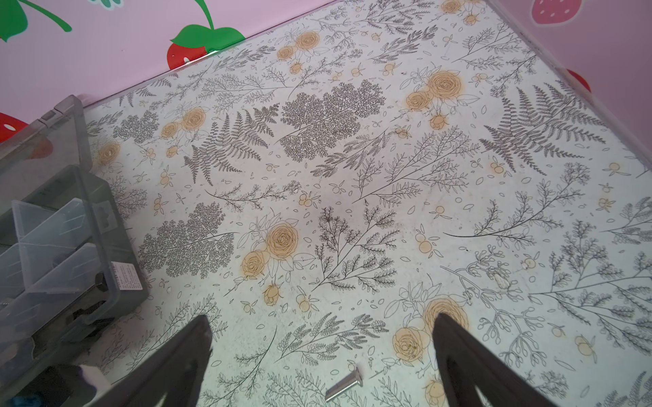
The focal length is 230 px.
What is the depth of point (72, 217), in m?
0.277
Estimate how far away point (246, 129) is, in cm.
33.4
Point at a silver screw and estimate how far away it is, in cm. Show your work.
Position in the image: (343, 384)
Edge pixels: (325, 392), (361, 375)
Size in the image = sqrt((361 - 325)^2 + (392 - 375)^2) = 40 px
Physical size: about 3.8 cm
Depth = focal length * physical size / size in the image = 230 * 3.8 / 40 = 21.9 cm
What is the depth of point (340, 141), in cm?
30.0
